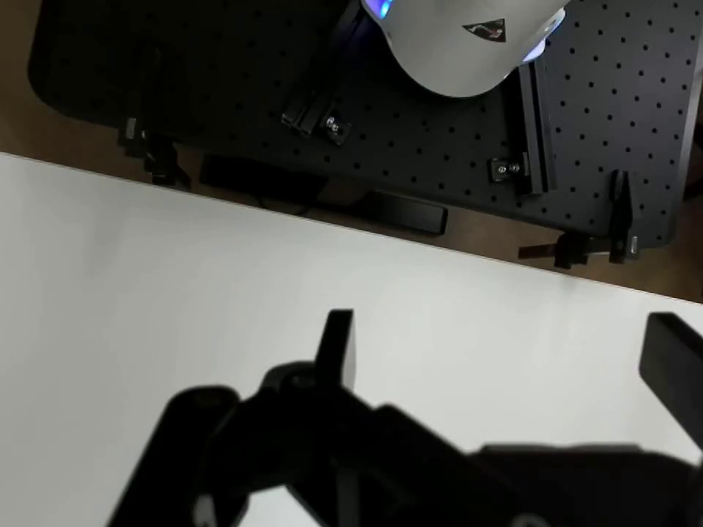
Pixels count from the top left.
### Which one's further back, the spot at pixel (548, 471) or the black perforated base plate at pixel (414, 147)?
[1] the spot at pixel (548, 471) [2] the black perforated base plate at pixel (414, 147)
2

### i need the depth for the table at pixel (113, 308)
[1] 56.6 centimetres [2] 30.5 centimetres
1

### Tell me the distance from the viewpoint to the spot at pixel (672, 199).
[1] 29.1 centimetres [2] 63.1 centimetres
2

